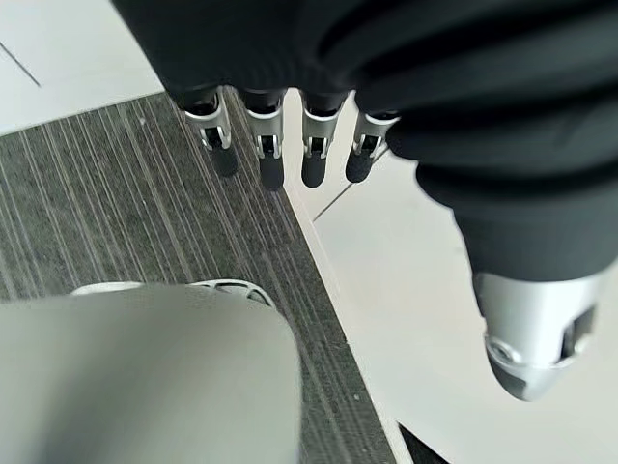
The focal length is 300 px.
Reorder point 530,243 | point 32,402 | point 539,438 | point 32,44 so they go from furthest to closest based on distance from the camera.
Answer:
point 32,44 > point 539,438 > point 32,402 > point 530,243

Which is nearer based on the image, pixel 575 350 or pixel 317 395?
pixel 575 350

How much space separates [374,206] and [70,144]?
0.625 metres

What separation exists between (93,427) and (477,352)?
333mm

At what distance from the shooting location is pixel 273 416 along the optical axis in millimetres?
130

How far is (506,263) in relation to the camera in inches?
2.86

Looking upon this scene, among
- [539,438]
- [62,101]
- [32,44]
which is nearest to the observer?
[539,438]

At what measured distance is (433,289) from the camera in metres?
0.340

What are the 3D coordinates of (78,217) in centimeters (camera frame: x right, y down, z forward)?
(-46.4, -6.1, 59.2)

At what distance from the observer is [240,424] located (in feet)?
0.375

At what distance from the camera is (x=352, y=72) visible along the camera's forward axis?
2.48 inches

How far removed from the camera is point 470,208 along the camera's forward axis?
68mm

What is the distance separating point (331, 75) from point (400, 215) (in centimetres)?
29.5

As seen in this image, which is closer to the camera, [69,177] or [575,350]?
[575,350]

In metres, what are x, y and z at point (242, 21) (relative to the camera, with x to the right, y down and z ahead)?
(-0.014, -0.044, 0.058)

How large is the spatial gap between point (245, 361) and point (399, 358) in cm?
40.5

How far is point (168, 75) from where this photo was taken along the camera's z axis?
0.080 meters

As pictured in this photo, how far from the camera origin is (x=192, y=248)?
624 millimetres

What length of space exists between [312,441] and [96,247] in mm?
577

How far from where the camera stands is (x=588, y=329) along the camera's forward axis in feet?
0.268

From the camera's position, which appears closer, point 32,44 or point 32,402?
point 32,402

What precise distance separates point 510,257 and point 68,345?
5.32 inches

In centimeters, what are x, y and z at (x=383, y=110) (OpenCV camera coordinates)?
(1.6, -3.2, 6.9)
